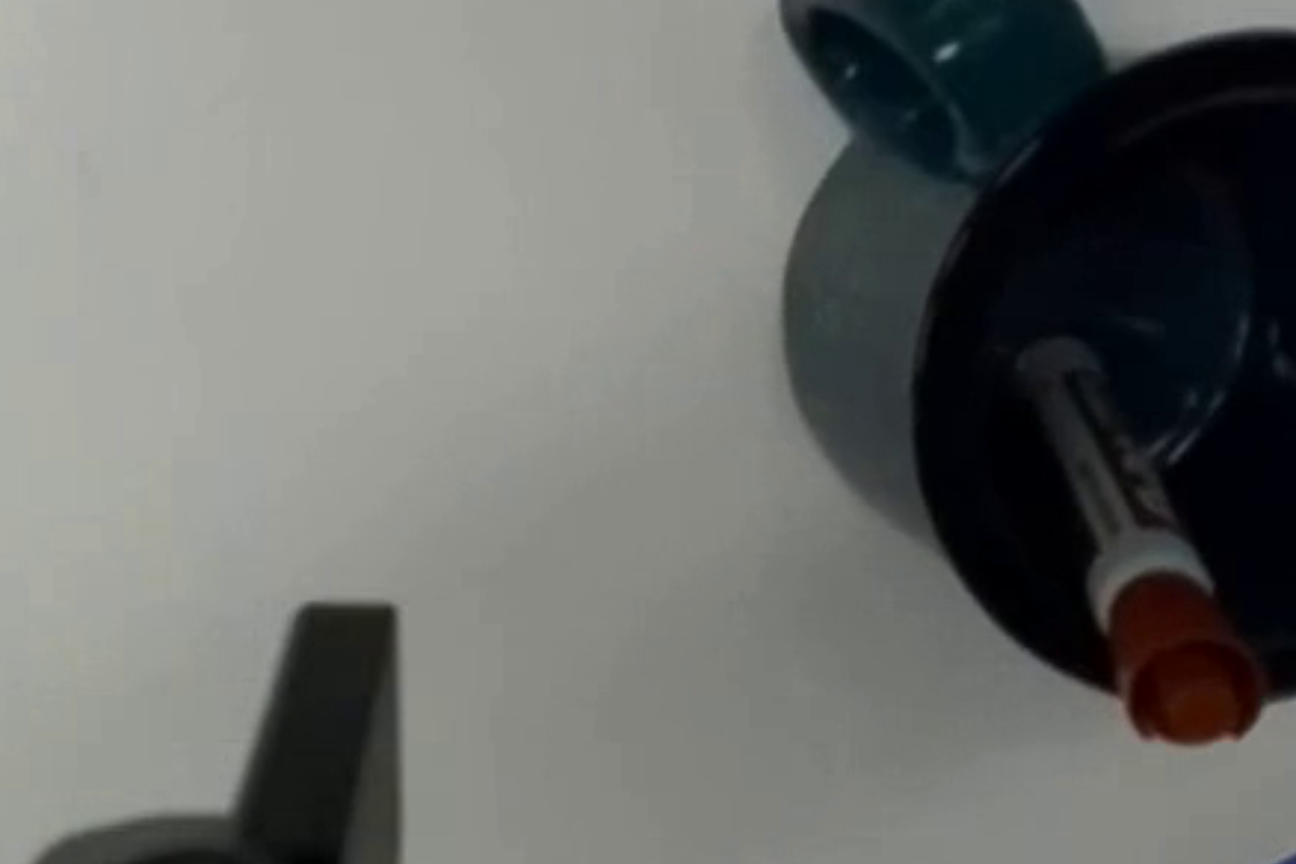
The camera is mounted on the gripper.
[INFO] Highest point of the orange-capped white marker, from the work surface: 121 millimeters
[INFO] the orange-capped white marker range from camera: 297 millimeters
